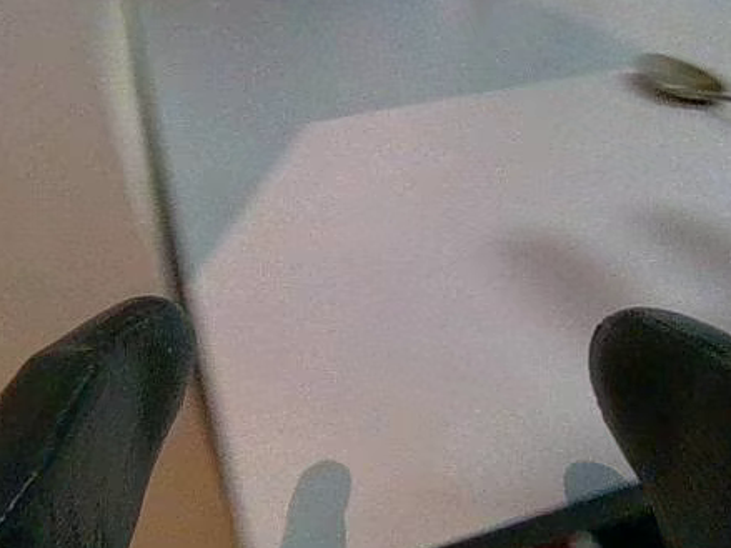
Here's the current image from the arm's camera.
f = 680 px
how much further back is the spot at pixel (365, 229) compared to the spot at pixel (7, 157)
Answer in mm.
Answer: 108
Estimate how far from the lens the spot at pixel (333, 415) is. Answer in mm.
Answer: 204
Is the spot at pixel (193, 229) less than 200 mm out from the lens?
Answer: No.
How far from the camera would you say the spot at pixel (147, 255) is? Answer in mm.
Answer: 216
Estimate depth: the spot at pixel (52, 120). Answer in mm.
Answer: 180
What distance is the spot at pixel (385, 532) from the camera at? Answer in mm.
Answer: 171
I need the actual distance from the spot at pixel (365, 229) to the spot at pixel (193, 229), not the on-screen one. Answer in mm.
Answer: 78
